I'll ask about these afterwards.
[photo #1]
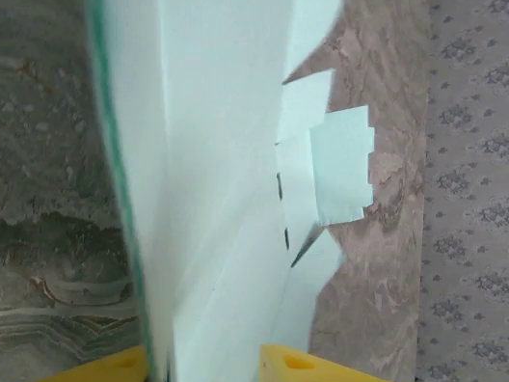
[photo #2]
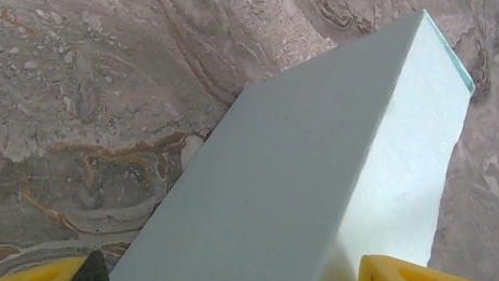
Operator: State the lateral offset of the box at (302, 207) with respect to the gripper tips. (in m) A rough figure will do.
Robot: 0.02 m right
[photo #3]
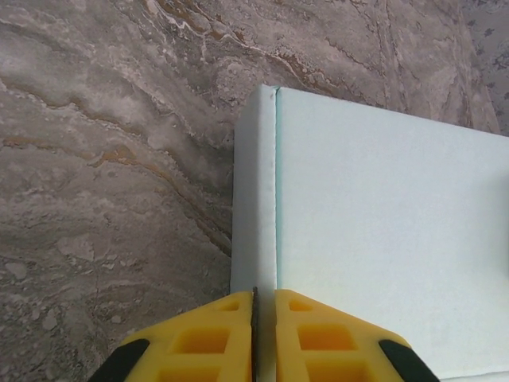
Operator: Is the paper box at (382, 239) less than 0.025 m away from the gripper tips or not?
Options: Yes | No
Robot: No
